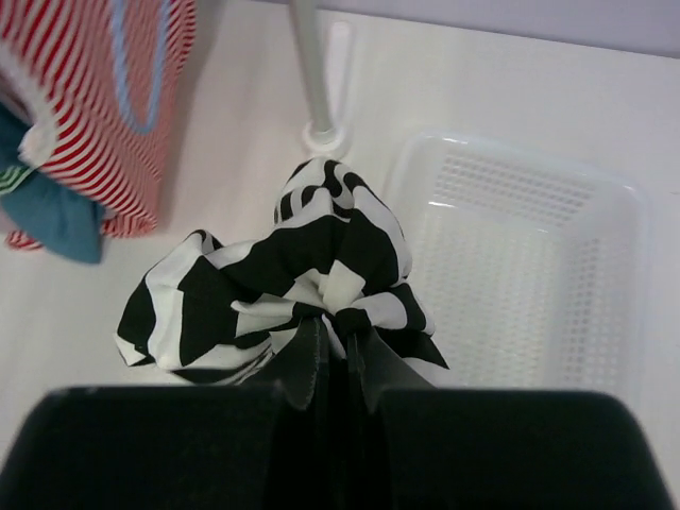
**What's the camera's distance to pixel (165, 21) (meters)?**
0.440 m

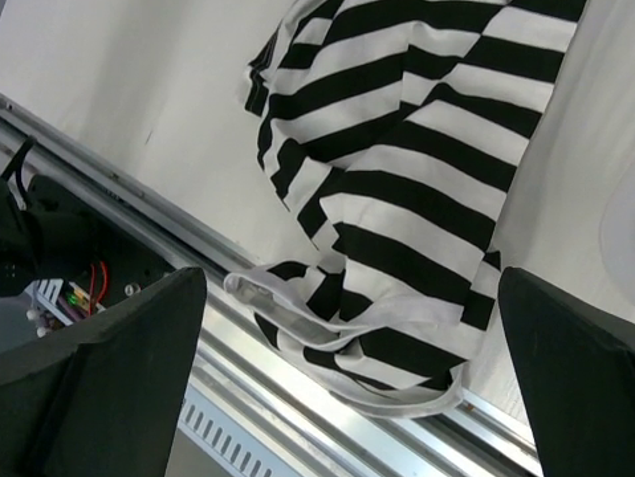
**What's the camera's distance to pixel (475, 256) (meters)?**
0.292 m

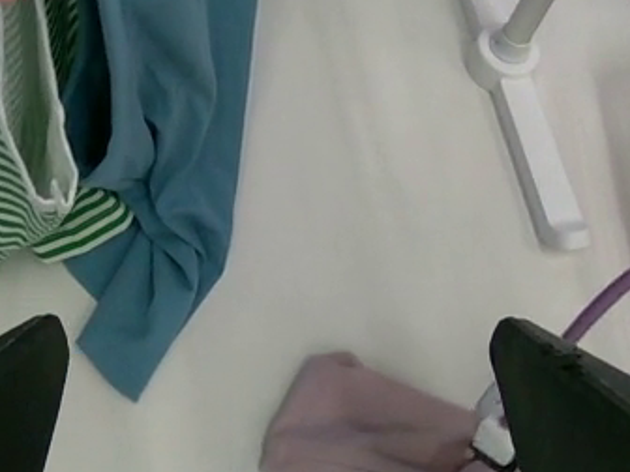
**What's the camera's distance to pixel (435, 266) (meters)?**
0.558 m

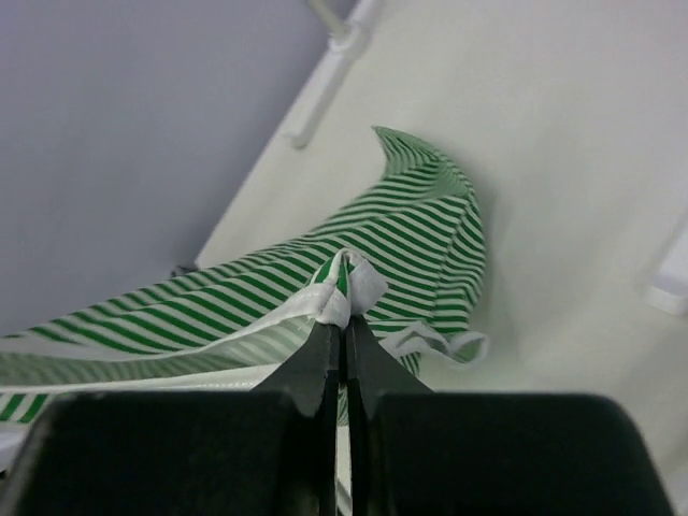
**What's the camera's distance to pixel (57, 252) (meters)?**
0.649 m

